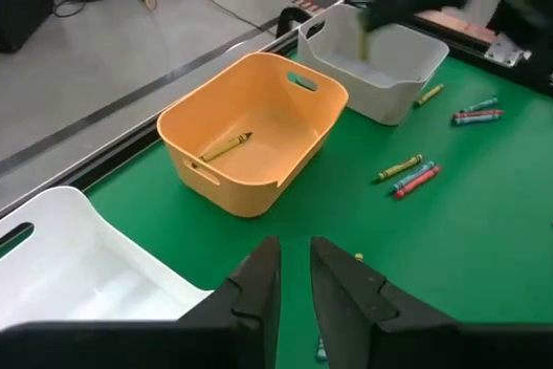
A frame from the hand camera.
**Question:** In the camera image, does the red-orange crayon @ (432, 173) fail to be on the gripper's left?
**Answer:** yes

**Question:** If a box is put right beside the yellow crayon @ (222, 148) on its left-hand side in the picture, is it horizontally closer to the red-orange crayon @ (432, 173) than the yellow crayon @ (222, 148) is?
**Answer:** no

